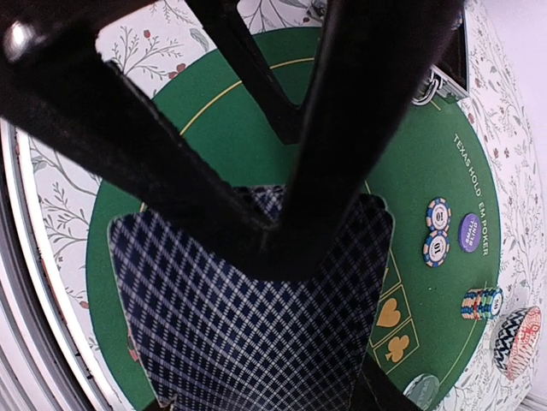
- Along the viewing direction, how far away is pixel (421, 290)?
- 27.1 cm
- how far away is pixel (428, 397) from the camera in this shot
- 27.2 cm
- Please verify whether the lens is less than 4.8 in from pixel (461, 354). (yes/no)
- no
